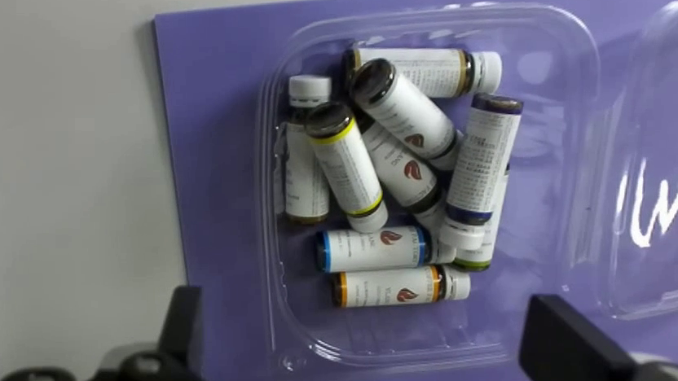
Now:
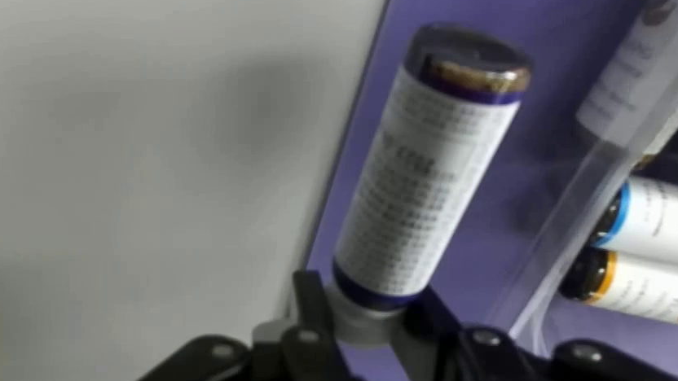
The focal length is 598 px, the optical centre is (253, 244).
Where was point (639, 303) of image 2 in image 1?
[369, 297]
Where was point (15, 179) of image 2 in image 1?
[17, 332]
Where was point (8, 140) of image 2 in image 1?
[9, 309]
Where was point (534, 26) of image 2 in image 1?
[248, 175]
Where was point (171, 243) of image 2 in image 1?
[115, 346]
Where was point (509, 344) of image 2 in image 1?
on the gripper
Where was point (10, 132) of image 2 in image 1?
[9, 304]
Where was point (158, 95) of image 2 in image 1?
[81, 261]
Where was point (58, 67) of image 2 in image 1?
[27, 261]
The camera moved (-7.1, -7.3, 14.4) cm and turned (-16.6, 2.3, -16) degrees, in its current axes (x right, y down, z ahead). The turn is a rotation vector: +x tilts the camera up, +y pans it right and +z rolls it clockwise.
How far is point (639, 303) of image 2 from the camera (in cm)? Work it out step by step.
In image 1: (369, 297)
Lens distortion: small
With the camera's turn undone = (369, 297) rotated by (16.6, -2.3, 16) degrees = (350, 152)
Shift in x = 350 − 639 = -289 px
Pixels from centre = 350 − 253 = 97 px
Depth = (focal length × move right − pixels from centre × move ahead) ÷ shift = (598 × (-7.1) − 97 × 14.4) ÷ (-289) = (-4245.8 − 1396.8) ÷ (-289) = -5642.6 ÷ (-289) = 19.5 cm
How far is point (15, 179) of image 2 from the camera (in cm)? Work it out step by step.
In image 1: (17, 332)
Lens distortion: small
With the camera's turn undone = (17, 332) rotated by (16.6, -2.3, 16) degrees = (-6, 85)
Shift in y = 85 − 179 = -94 px
Pixels from centre = 85 − 244 = -159 px
Depth = (focal length × move down − pixels from centre × move ahead) ÷ shift = (598 × (-7.3) − (-159) × 14.4) ÷ (-94) = (-4365.4 − (-2289.6)) ÷ (-94) = -2075.8 ÷ (-94) = 22.1 cm
